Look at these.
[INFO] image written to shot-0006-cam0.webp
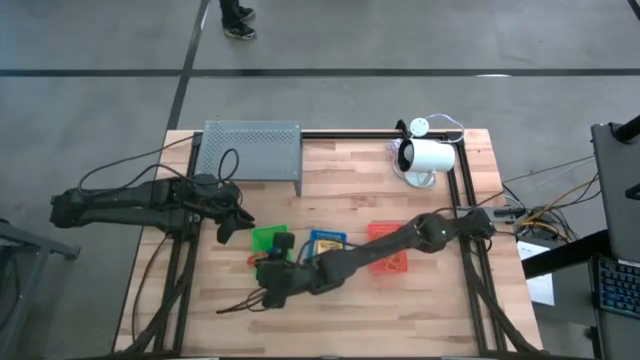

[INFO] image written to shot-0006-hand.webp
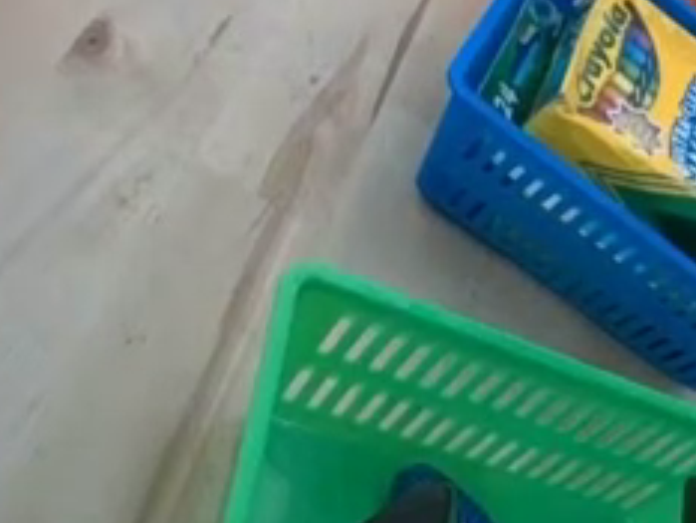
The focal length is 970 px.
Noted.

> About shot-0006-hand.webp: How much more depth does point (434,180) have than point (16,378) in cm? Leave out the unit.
6.3
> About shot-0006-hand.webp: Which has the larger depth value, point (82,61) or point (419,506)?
point (82,61)
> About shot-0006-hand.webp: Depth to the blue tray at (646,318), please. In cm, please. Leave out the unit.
30.1
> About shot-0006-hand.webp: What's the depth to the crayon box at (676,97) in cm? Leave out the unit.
31.0
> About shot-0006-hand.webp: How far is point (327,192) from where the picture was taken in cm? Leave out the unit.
30.2
